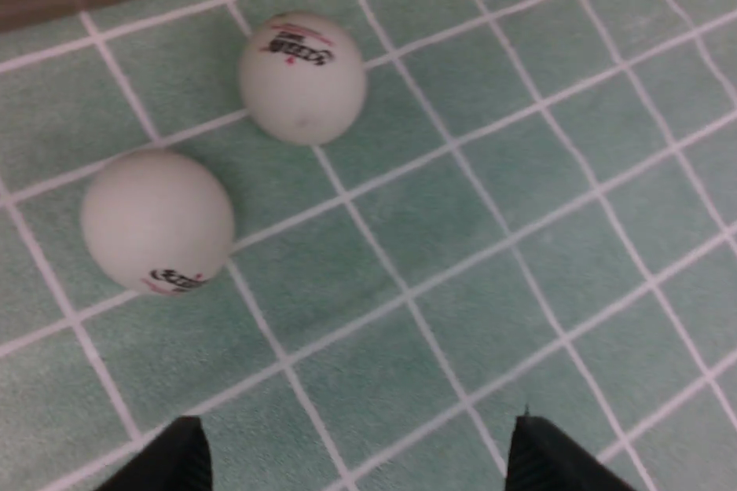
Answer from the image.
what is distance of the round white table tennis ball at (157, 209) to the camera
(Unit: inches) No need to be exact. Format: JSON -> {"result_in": 7}
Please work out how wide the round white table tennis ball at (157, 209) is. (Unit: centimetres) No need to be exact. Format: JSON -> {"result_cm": 4}
